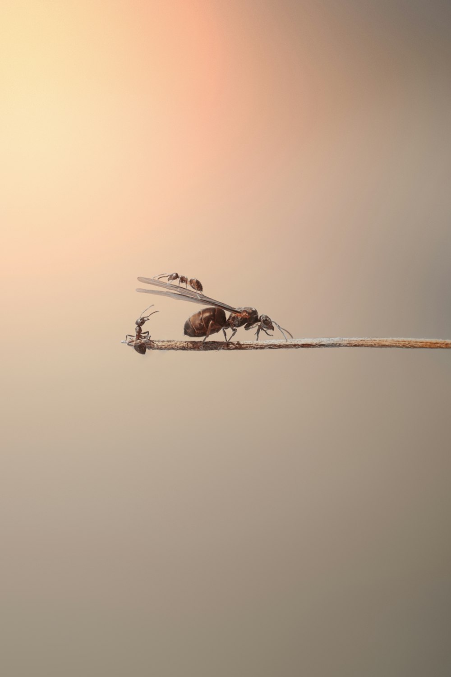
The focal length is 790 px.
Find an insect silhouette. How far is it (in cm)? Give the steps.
Pixel: (213, 314)
Endpoints: (136, 290), (292, 337)
Size in pixels = sqrt((292 - 136)^2 + (337 - 290)^2) = 163 px
Real size: about 1.5 cm
Distance from the camera = focal length * real size / size in pixels = 790 * 1.5 / 163 = 7.3 cm
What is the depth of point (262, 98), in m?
0.080
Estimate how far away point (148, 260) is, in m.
0.076
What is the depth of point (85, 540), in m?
0.076
